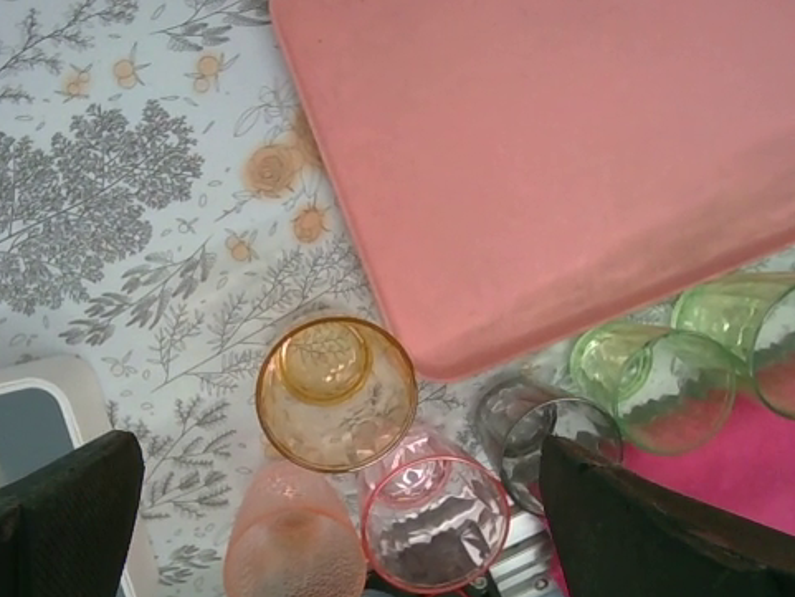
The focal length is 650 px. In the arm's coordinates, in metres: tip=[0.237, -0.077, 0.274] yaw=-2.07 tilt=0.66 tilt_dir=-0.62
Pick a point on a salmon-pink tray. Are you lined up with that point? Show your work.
Salmon-pink tray: at (561, 144)
Going straight down, the gripper lands at: (307, 328)
Offset right in the picture ≈ 0.162 m
Offset up in the picture ≈ 0.098 m
Picture right, in the arm's axes = (cos(yaw), sin(yaw)) = (cos(-2.07), sin(-2.07)) = (-0.479, -0.878)
Picture up, in the arm's axes = (-sin(yaw), cos(yaw)) = (0.878, -0.479)
Move = offset right × picture right + offset up × picture up = 0.162 × (-0.479, -0.878) + 0.098 × (0.878, -0.479) = (0.008, -0.189) m
Target = tip + move = (0.237, -0.077) + (0.008, -0.189) = (0.245, -0.266) m
Distance to move = √(0.008² + (-0.189)²) = 0.189 m
Lined up (within 0.02 m)? 0.189 ≥ 0.02, so no
